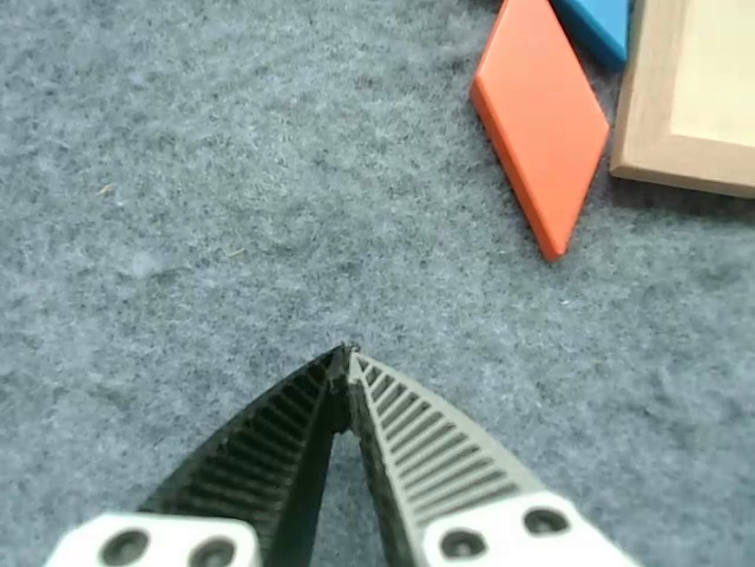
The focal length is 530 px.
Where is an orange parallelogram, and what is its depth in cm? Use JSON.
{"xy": [539, 118], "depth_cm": 12.7}
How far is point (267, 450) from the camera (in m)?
0.094
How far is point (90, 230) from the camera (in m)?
0.143
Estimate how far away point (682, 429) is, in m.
0.125
